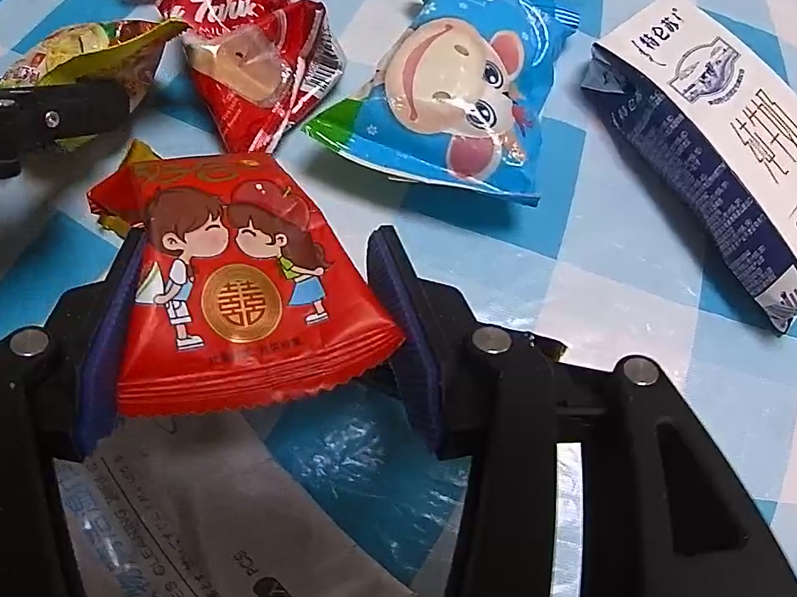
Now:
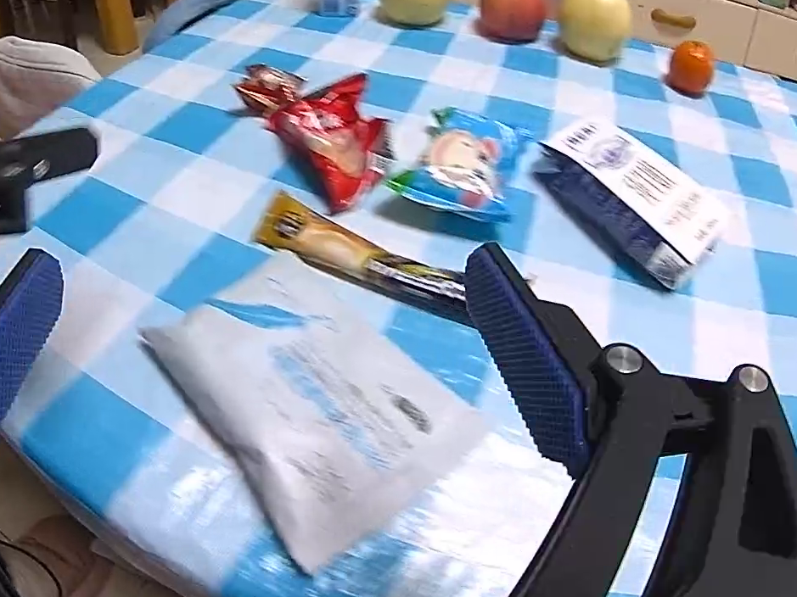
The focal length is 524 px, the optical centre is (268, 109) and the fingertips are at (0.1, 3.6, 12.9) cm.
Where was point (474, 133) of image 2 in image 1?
[478, 26]
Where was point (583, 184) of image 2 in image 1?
[667, 130]
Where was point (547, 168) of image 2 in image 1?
[603, 85]
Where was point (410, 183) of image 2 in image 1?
[357, 126]
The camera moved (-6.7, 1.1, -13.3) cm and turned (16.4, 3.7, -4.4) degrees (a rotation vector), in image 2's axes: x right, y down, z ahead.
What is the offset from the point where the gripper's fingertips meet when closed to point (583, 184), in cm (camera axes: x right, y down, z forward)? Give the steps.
In image 1: (667, 130)
Lens distortion: significant, but it mostly cancels in the depth
Without the rotation = (667, 130) rotated by (-16.4, -3.7, 4.4) degrees = (630, 312)
Parallax in y = 312 − 184 = 128 px
Pixels from centre = 312 − 109 = 203 px
Depth = (focal length × move down − pixels from centre × move ahead) / parallax = (524 × 1.1 − 203 × (-13.3)) / 128 = (576.4 − (-2699.9)) / 128 = 3276.3 / 128 = 25.6 cm
Right of the camera ≈ 17.9 cm
Down from the camera ≈ 4.2 cm
From the fingertips = (right, down, depth) − fingertips = (17.9, 4.2, 25.6) − (0.1, 3.6, 12.9) = (17.8, 0.6, 12.7) cm
Is that point where the fingertips would close? no
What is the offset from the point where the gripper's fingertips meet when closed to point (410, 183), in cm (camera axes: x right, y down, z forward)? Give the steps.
In image 1: (357, 126)
Lens distortion: small
Without the rotation = (357, 126) rotated by (-16.4, -3.7, 4.4) degrees = (319, 287)
Parallax in y = 287 − 183 = 104 px
Pixels from centre = 287 − 109 = 178 px
Depth = (focal length × move down − pixels from centre × move ahead) / parallax = (524 × 1.1 − 178 × (-13.3)) / 104 = (576.4 − (-2367.4)) / 104 = 2943.8 / 104 = 28.3 cm
Right of the camera ≈ 8.0 cm
Down from the camera ≈ 4.1 cm
From the fingertips = (right, down, depth) − fingertips = (8.0, 4.1, 28.3) − (0.1, 3.6, 12.9) = (7.9, 0.5, 15.4) cm
Is that point where the fingertips would close? no
